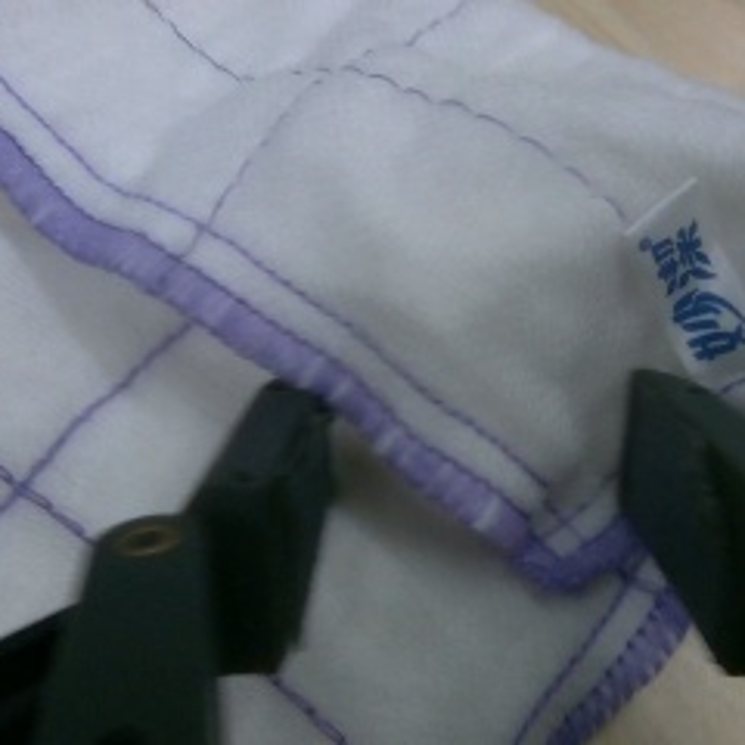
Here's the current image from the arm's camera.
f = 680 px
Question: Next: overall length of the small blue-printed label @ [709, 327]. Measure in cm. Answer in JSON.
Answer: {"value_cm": 2.6}

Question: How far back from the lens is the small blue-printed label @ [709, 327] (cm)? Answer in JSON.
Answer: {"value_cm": 9.1}

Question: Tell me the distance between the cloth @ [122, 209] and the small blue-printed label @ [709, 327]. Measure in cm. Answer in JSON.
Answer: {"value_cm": 8.5}

